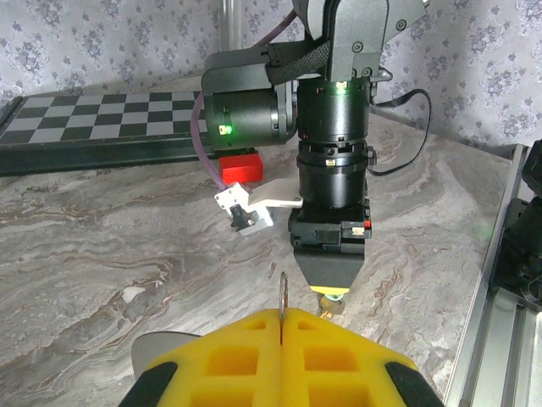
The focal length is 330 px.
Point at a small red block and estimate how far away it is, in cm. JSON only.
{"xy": [238, 169], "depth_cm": 47.1}
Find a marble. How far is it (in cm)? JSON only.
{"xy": [115, 254], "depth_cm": 37.3}
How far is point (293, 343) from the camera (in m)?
0.071
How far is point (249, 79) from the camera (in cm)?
22.7
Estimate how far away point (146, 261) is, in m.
0.370
